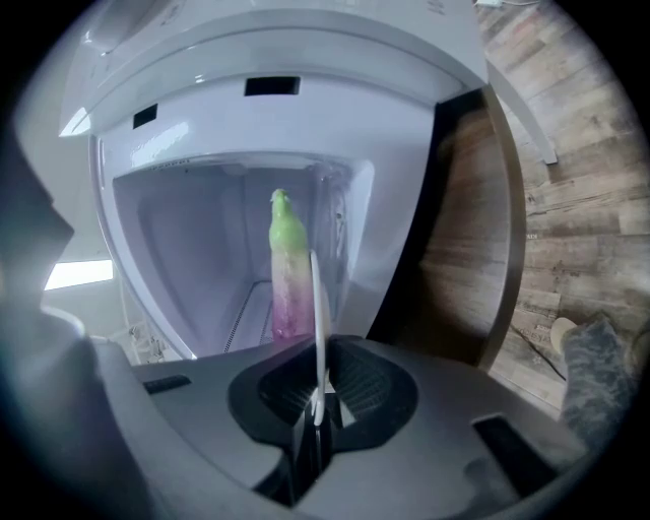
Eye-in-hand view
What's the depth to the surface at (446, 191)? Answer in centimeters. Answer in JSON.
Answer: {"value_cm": 7.2}
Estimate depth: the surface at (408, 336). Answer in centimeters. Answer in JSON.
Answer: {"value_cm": 9.9}
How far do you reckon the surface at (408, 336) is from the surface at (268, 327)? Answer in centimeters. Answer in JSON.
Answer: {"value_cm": 29.1}
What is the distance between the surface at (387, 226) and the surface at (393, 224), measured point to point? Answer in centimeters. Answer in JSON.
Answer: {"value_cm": 0.4}
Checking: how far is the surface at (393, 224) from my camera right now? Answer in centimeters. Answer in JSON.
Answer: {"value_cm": 8.0}
